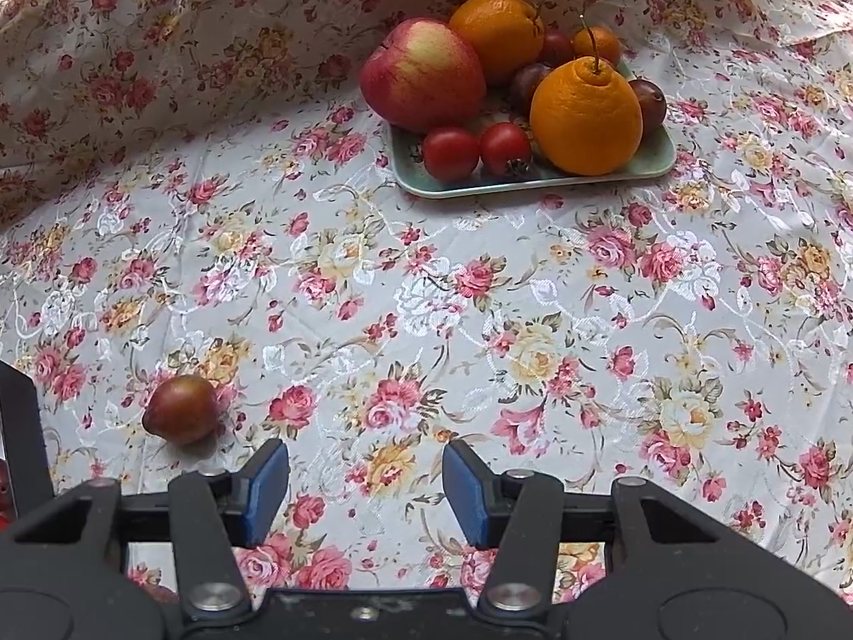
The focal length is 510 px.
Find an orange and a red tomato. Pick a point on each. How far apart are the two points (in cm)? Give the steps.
Orange: pixel (504, 26), depth: about 27.5 cm
Red tomato: pixel (450, 150), depth: about 27.6 cm
Difference across the image: about 9.8 cm
Depth difference = 27.6 - 27.5 = 0.1 cm
Straight-line distance = sqrt(difference across the image^2 + depth difference^2) = sqrt(9.8^2 + 0.1^2) = 9.8 cm
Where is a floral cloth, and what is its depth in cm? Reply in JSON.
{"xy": [116, 168], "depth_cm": 37.6}
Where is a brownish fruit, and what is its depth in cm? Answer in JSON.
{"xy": [181, 412], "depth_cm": 23.5}
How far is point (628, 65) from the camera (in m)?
0.320
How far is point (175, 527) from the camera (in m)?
0.072
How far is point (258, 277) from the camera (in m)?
0.292
